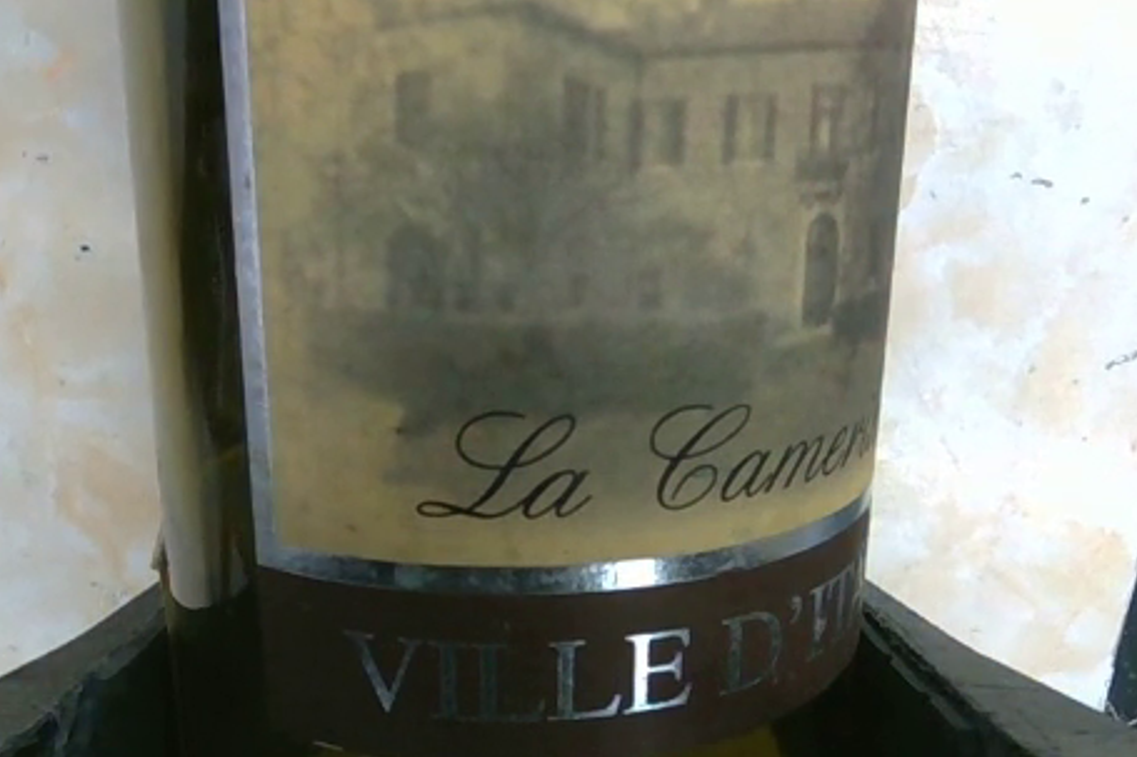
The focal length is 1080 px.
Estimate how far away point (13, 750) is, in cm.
8.2
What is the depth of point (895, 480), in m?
0.18
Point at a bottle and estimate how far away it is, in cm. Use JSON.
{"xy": [521, 66], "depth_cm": 7.1}
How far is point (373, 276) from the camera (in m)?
0.08
